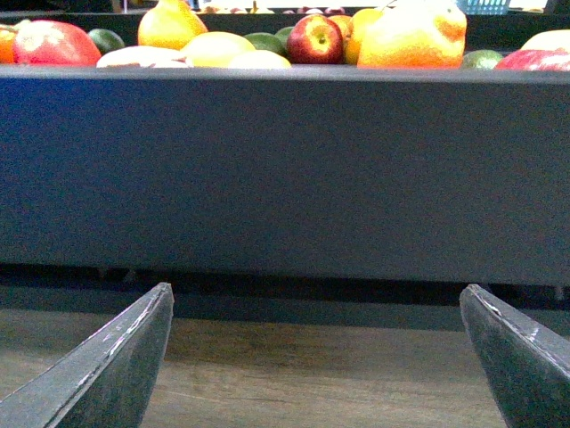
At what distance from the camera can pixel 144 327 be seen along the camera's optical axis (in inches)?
3.22

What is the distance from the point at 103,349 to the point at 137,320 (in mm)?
11

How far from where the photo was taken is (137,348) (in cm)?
7.9

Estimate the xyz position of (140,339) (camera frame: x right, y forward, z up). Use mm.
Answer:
(-33, 80, -28)

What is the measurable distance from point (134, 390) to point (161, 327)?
0.055ft

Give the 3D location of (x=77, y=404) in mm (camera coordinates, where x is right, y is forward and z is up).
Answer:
(-36, 61, -32)

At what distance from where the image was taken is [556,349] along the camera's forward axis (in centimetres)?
7.1

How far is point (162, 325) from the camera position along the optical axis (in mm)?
93

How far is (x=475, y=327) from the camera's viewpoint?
0.094 m

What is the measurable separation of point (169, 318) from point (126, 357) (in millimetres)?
25

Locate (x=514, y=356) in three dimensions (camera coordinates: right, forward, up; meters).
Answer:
(0.052, 0.079, -0.031)

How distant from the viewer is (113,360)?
7.0 centimetres

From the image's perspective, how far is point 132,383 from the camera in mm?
78

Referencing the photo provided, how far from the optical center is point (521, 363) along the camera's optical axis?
3.05 inches

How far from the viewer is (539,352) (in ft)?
0.238

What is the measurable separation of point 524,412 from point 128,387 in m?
0.087
